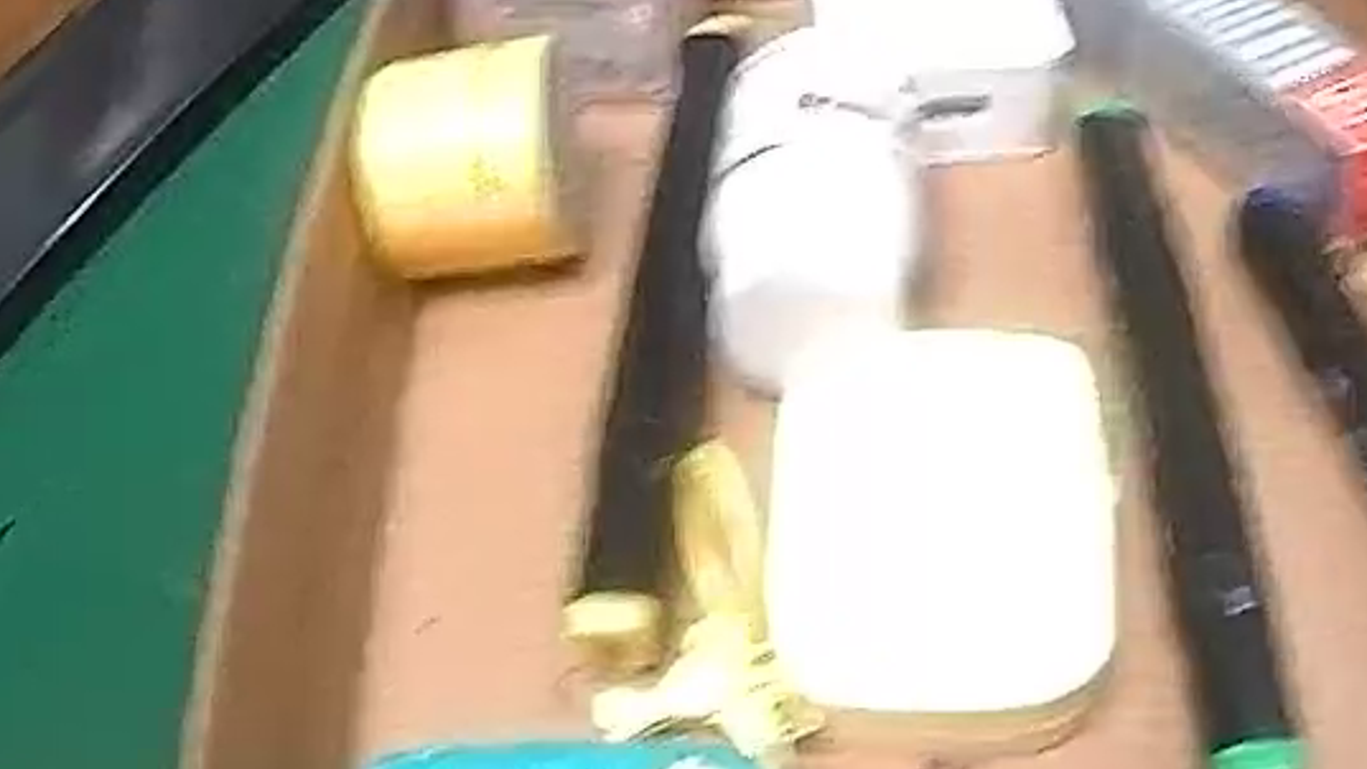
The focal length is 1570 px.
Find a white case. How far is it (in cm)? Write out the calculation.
Pixel: (945, 548)
Edges: (770, 527), (1118, 527)
Span in pixels = 1118 - 770 = 348 px
Actual span ≈ 4.9 cm
Depth = focal length × actual span / span in pixels = 1570 × 4.9 / 348 = 22.1 cm
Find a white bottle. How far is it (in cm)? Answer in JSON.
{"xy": [808, 217], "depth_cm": 24.3}
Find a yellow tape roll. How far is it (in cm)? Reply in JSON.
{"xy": [469, 154], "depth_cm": 25.1}
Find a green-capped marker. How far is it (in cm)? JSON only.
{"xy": [1179, 451], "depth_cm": 24.4}
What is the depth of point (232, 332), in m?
0.275
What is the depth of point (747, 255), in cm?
24.1
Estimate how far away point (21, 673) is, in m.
0.228
